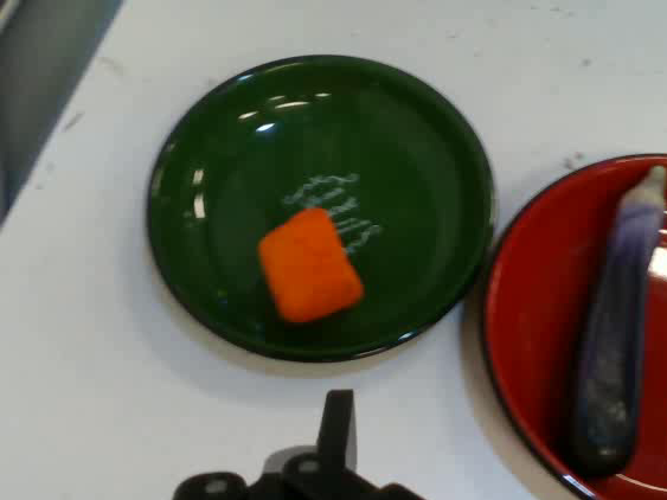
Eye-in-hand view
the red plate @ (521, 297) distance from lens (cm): 46
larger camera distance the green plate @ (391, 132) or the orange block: green plate
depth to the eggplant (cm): 43
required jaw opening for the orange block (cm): 5
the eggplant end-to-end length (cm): 19
